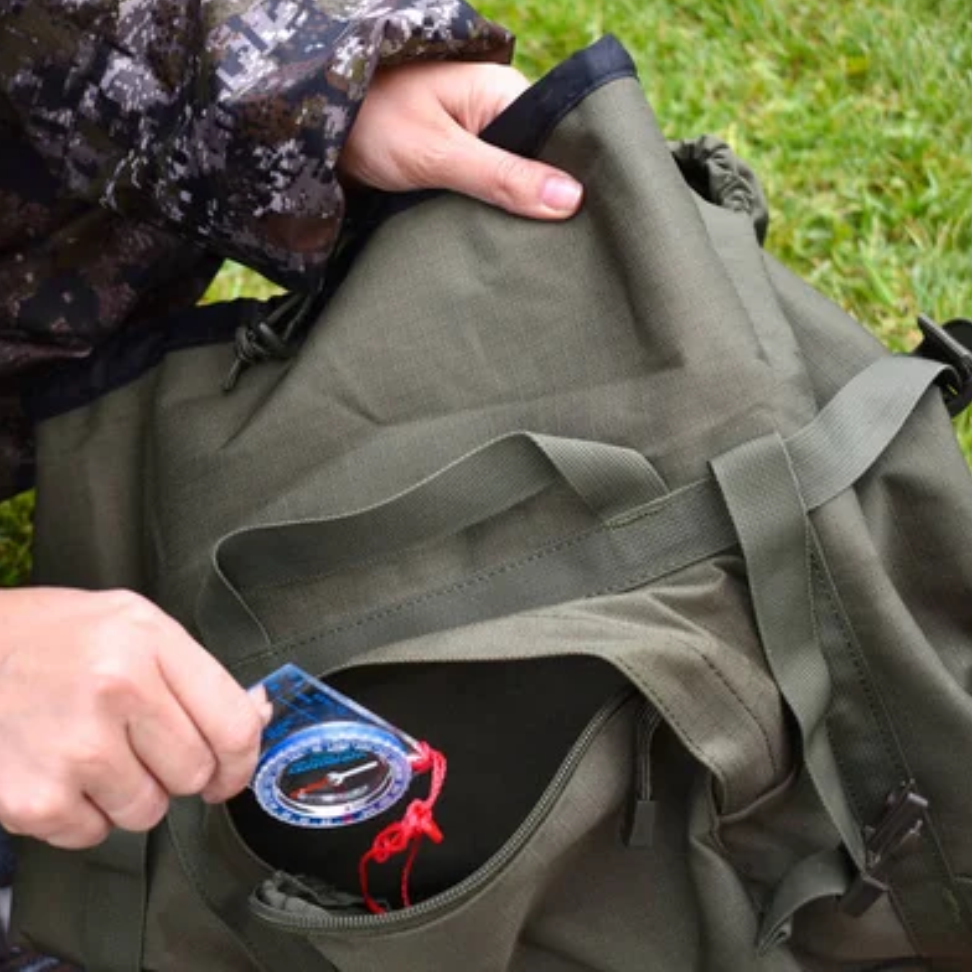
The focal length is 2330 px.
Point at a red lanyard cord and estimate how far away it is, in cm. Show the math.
Location: (407, 829)
Opposite edges: (373, 911), (442, 755)
Span in the image = √((442 - 373)² + (911 - 755)²) = 171 px
Actual span ≈ 6.0 cm
Distance from the camera = focal length × actual span / span in the image = 2330 × 6.0 / 171 = 81.8 cm
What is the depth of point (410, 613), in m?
0.825
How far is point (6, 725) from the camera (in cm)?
71.3
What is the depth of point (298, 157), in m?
0.825
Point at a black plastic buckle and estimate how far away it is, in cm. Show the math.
Location: (886, 846)
Opposite edges: (851, 916), (913, 782)
Span in the image = √((913 - 851)² + (916 - 782)²) = 148 px
Actual span ≈ 5.0 cm
Distance from the camera = focal length × actual span / span in the image = 2330 × 5.0 / 148 = 78.7 cm
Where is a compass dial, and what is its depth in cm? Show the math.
Location: (333, 774)
Opposite edges: (256, 789), (407, 762)
Span in the image = √((407 - 256)² + (789 - 762)²) = 153 px
Actual span ≈ 5.3 cm
Distance from the camera = focal length × actual span / span in the image = 2330 × 5.3 / 153 = 80.7 cm
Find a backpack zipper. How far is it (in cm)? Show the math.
Location: (477, 874)
Opposite edges: (283, 928), (631, 695)
Span in the image = √((631 - 283)² + (928 - 695)²) = 419 px
Actual span ≈ 14.3 cm
Distance from the camera = focal length × actual span / span in the image = 2330 × 14.3 / 419 = 79.5 cm
